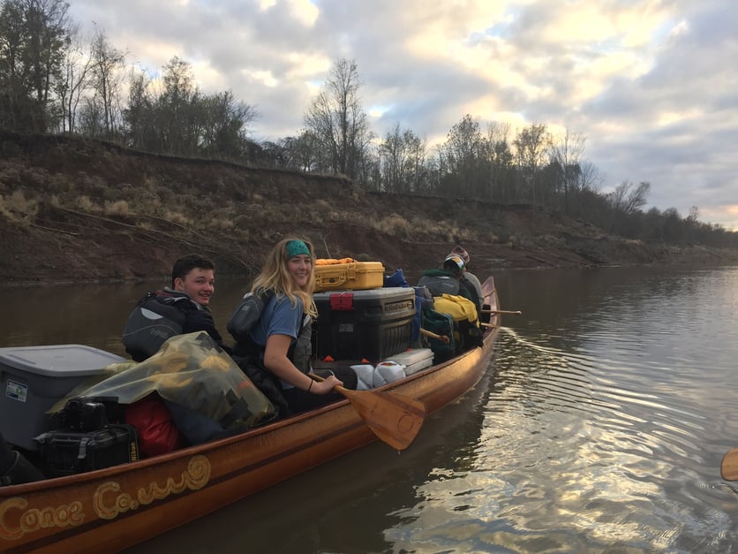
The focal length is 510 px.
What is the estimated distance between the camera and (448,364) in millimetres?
5695

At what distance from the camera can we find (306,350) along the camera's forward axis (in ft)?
12.7

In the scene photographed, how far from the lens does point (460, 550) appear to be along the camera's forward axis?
10.5 feet

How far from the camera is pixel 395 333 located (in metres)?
5.33

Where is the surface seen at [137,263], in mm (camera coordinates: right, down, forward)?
(-10002, -572, 21844)

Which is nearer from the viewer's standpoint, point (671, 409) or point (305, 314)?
point (305, 314)

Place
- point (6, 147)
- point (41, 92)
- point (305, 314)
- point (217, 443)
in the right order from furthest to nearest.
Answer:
point (41, 92), point (6, 147), point (305, 314), point (217, 443)

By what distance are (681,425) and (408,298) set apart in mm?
3165

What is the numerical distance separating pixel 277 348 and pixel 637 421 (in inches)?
165

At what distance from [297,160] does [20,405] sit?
4628 centimetres

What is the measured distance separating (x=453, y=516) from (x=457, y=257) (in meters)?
4.50

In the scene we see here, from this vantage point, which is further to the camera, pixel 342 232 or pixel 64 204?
pixel 342 232

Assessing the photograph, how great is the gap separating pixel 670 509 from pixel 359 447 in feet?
8.00

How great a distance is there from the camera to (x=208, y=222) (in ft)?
86.9

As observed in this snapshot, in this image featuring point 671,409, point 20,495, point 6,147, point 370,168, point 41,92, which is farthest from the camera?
point 370,168

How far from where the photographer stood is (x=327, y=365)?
197 inches

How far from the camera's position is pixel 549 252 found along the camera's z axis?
4241cm

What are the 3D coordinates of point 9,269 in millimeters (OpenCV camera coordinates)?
(-13006, -287, 18297)

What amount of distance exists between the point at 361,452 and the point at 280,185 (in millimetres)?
32961

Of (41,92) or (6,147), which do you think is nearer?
(6,147)

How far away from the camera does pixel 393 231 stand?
1387 inches

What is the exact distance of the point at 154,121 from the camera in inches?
1485

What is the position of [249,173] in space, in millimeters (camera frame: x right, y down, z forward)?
(-8280, -7150, 35031)
